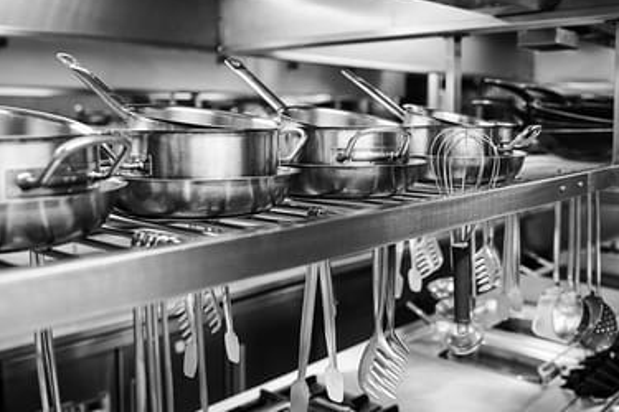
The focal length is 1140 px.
Operator: What's the distance to the stainless steel saucepan @ (192, 135) from the camera position in feet? Format: JSON
Robot: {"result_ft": 4.8}
Operator: What's the distance to the spot at (238, 150) from the camera position in feet? Format: JSON
Robot: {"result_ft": 4.8}
Operator: What's the distance to the spot at (12, 285) from the camera position in feet? Format: JSON
Robot: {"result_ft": 3.7}
Operator: What's the distance to the spot at (365, 137) from the camera position in feet? Format: JSON
Robot: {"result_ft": 5.6}
Operator: What's the distance to the spot at (172, 183) from the camera position in feet? Format: JSON
Robot: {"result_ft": 4.8}
